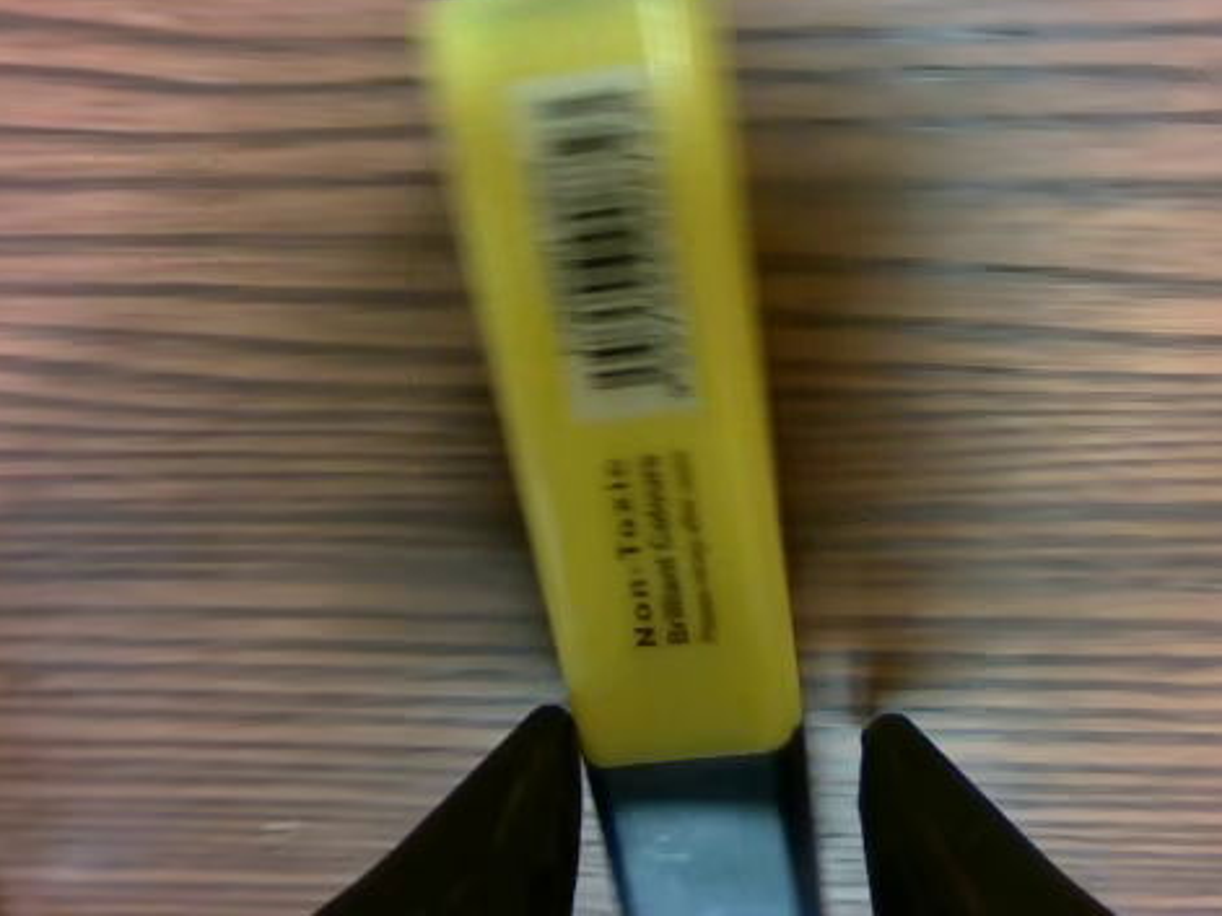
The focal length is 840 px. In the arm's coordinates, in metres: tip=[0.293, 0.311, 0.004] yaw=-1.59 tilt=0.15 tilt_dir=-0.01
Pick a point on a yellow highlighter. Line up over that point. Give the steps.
Yellow highlighter: at (572, 63)
Going straight down, the gripper lands at: (727, 754)
Offset right in the image ≈ -0.012 m
Offset up in the image ≈ 0.071 m
Image right, in the arm's axes = (cos(yaw), sin(yaw)) = (cos(-1.59), sin(-1.59)) = (-0.019, -1.000)
Image up, in the arm's axes = (-sin(yaw), cos(yaw)) = (1.000, -0.019)
Move = offset right × image right + offset up × image up = -0.012 × (-0.019, -1.000) + 0.071 × (1.000, -0.019) = (0.071, 0.011) m
Goal = tip + move = (0.293, 0.311) + (0.071, 0.011) = (0.364, 0.322) m
Length of the move = √(0.071² + 0.011²) = 0.072 m
Lined up already (within 0.02 m)? 0.072 ≥ 0.02, so no
